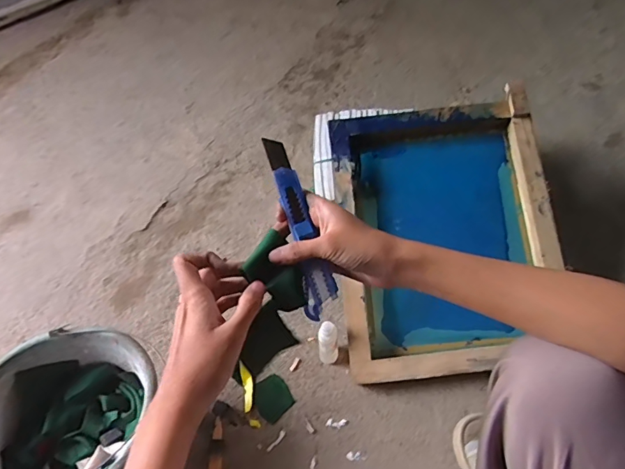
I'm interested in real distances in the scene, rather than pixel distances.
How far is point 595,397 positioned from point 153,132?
3.887ft

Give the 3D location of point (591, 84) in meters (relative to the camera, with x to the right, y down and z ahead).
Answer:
(0.837, -0.451, 1.273)

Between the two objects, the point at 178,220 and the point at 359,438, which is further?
the point at 178,220

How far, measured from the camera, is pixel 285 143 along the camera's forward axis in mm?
1194

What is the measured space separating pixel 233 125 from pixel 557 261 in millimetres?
886

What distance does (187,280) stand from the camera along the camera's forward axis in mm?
347

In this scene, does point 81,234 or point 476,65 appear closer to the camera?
point 81,234

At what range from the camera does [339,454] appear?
670 millimetres

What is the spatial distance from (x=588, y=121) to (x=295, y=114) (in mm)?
779

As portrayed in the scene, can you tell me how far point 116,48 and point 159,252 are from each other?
3.170ft

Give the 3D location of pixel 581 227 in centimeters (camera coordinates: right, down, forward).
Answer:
(67.0, -1.8, 106.1)

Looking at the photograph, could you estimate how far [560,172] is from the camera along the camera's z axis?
1057 mm

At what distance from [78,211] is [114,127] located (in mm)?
316

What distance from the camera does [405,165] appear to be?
0.845m

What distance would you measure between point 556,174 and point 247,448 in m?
0.926

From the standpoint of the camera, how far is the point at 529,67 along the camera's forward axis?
1.373 meters

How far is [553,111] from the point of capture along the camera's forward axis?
1122mm

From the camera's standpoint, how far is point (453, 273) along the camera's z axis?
0.340m

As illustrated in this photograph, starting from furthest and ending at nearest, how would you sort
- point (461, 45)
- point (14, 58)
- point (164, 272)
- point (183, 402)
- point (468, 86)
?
1. point (14, 58)
2. point (461, 45)
3. point (468, 86)
4. point (164, 272)
5. point (183, 402)

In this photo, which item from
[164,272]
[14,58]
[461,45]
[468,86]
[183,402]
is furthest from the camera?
[14,58]

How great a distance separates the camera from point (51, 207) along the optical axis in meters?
1.073

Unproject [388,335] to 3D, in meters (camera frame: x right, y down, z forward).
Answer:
(0.133, 0.174, 0.762)

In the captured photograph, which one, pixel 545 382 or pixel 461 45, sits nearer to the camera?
pixel 545 382
